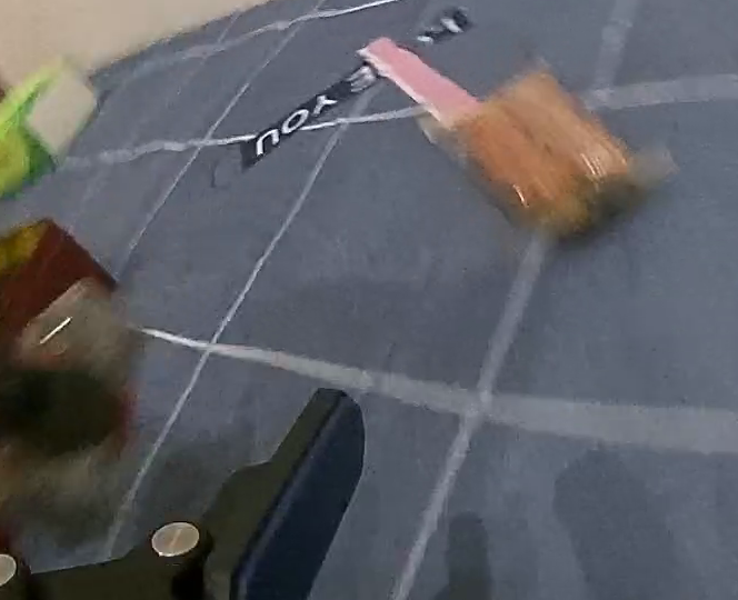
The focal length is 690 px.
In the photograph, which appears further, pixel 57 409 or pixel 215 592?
pixel 57 409

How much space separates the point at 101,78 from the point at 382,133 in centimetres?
53.9

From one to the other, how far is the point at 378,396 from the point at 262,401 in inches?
1.84

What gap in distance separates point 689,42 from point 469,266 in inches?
4.74

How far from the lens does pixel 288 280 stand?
0.855ft

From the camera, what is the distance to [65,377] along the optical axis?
0.477 feet

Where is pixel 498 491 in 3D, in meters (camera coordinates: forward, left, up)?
(0.160, -0.029, -0.047)

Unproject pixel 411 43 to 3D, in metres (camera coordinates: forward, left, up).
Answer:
(0.334, -0.018, 0.130)

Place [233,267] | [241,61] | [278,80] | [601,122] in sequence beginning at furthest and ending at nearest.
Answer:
[241,61] → [278,80] → [233,267] → [601,122]

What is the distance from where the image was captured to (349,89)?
0.34 meters

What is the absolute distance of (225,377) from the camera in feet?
0.81

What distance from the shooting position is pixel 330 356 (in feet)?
0.73

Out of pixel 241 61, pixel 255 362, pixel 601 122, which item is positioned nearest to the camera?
pixel 601 122

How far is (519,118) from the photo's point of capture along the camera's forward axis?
217 millimetres

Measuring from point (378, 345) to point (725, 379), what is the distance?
106mm

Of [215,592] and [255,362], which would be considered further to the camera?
[255,362]

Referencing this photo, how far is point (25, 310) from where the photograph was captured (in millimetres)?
297

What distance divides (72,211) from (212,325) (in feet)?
0.83

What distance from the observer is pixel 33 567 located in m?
0.24

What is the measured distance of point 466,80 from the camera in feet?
0.93

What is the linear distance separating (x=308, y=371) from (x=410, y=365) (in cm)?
4.0

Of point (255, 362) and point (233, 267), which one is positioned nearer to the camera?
point (255, 362)

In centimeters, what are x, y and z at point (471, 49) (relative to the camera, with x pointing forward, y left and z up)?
(30.0, -4.4, 11.6)
